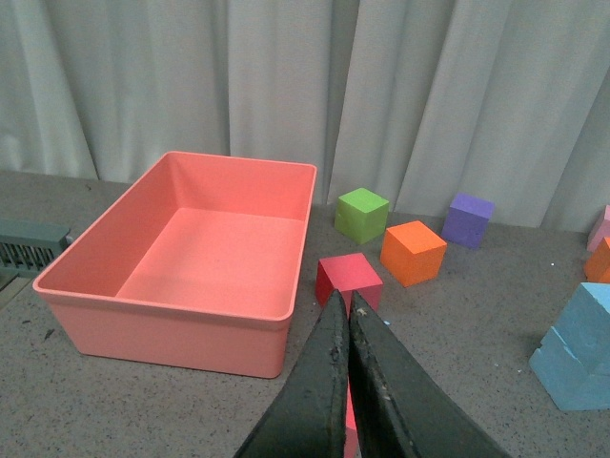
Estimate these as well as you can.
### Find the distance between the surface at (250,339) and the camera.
~34.7 cm

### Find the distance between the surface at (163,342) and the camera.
~36.6 cm

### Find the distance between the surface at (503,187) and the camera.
~64.9 cm

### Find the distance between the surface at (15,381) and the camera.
~37.3 cm

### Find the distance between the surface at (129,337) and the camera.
~36.6 cm

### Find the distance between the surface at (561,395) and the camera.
~38.1 cm

